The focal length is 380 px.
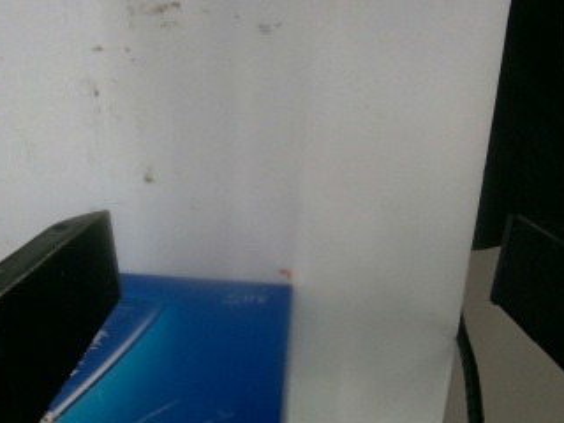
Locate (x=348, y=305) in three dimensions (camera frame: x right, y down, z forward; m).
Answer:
(0.056, 0.080, 0.327)

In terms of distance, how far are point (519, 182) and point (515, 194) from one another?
0.041 feet

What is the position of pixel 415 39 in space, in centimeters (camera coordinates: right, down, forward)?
(9.1, -11.8, 26.6)

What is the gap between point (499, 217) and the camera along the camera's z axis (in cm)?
38.1

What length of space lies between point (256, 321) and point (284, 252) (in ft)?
0.221

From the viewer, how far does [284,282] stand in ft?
1.062

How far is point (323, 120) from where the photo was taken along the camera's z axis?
11.21 inches

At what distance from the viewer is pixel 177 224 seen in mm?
315

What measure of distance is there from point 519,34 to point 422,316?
0.243m

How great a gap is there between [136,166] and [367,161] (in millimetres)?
182

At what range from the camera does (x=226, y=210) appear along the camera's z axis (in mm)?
309

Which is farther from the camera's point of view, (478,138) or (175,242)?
(175,242)

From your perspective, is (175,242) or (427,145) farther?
(175,242)

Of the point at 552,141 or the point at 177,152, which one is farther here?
the point at 552,141

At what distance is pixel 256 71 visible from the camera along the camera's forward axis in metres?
0.277

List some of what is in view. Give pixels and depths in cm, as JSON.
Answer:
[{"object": "box", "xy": [184, 362], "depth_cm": 22.5}]

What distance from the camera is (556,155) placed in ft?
1.158

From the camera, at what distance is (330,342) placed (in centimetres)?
33.9
